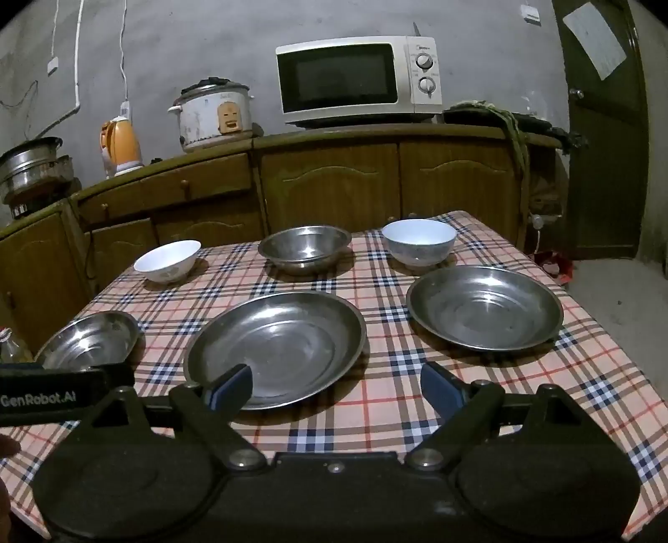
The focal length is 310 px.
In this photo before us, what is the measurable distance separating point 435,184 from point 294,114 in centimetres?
45.2

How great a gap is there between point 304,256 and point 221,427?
0.543 metres

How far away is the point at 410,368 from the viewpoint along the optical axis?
0.316 meters

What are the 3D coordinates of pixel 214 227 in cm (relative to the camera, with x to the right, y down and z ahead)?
(-36.8, -20.0, 88.3)

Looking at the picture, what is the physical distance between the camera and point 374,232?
0.694 metres

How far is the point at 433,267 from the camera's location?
1.729 ft

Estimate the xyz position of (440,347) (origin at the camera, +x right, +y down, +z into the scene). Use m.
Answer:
(0.121, 0.063, 0.339)

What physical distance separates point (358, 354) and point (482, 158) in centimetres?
73.8

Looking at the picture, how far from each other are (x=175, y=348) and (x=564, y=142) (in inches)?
43.83

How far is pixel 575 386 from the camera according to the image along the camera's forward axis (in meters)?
0.244

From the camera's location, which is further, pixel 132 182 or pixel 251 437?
pixel 132 182

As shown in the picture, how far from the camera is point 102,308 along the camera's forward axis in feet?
1.626

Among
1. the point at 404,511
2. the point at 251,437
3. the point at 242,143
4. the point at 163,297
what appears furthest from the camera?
the point at 242,143

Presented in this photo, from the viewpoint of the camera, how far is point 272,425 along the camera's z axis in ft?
0.875

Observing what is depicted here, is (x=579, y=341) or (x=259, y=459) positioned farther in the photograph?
(x=579, y=341)

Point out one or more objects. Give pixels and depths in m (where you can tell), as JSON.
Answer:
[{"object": "steel bowl", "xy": [304, 248], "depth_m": 0.610}, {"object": "white bowl", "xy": [167, 260]}]

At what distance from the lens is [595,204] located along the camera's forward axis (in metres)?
1.271

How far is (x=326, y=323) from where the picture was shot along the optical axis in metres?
0.391
